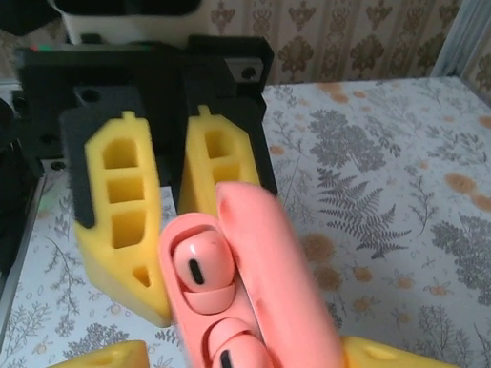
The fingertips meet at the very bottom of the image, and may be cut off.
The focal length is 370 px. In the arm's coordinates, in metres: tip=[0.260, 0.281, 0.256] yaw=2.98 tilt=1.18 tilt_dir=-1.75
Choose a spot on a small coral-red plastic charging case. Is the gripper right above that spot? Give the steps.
Small coral-red plastic charging case: pixel (285, 301)
Spot straight below the gripper: (239, 357)
Offset right in the picture ~ 0.009 m
Offset up in the picture ~ 0.005 m
Picture right, in the arm's axes = (cos(yaw), sin(yaw)) = (cos(2.98), sin(2.98)) = (-0.987, 0.161)
Picture up, in the arm's axes = (-sin(yaw), cos(yaw)) = (-0.161, -0.987)
Move = offset right * picture right + offset up * picture up = 0.009 * (-0.987, 0.161) + 0.005 * (-0.161, -0.987) = (-0.010, -0.003) m
New position = tip + move = (0.260, 0.281) + (-0.010, -0.003) = (0.250, 0.278) m
Length of the move = sqrt((-0.010)**2 + (-0.003)**2) = 0.010 m
Lined up (within 0.02 m)? 0.010 < 0.02, so yes
